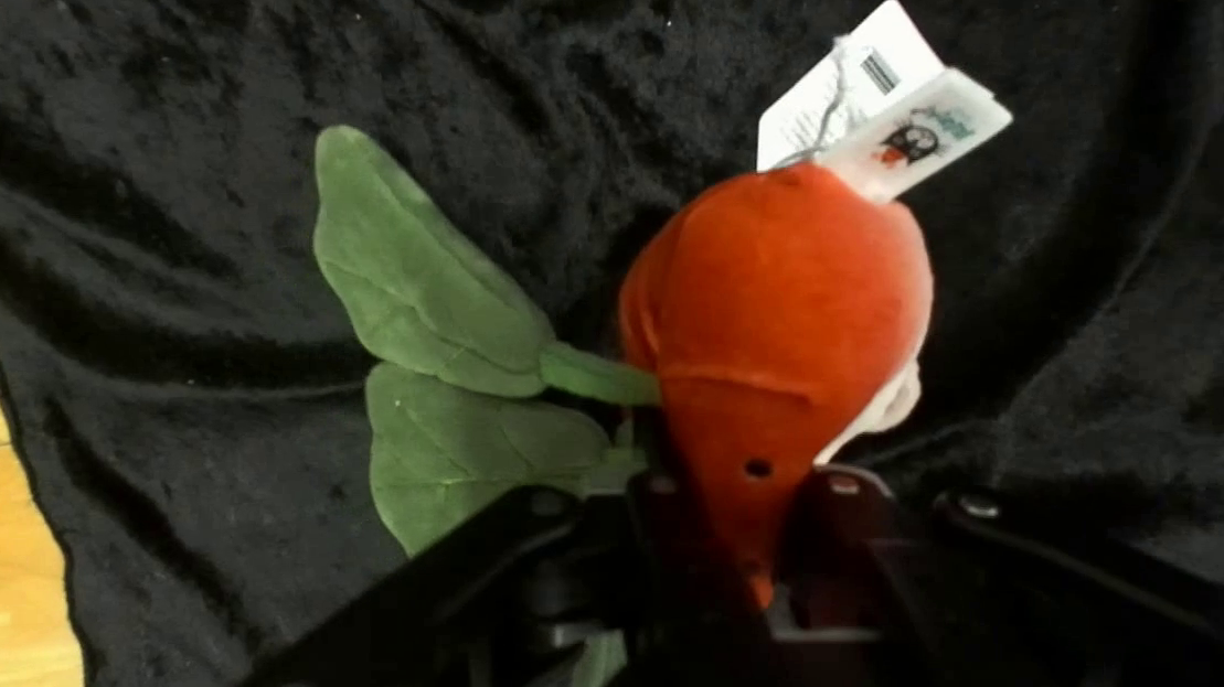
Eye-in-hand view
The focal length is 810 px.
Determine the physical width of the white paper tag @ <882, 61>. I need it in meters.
My estimate is 0.02 meters.
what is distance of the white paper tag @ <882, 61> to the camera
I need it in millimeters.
It's roughly 194 millimeters from the lens.
